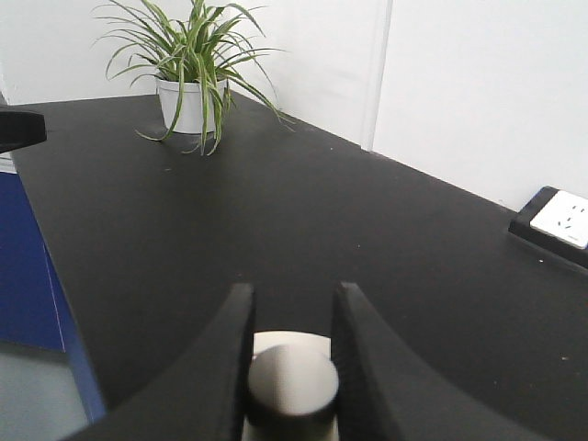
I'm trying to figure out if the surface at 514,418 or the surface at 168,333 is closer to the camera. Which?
the surface at 514,418

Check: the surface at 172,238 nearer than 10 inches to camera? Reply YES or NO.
NO

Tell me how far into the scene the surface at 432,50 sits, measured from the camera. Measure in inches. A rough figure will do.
37 inches

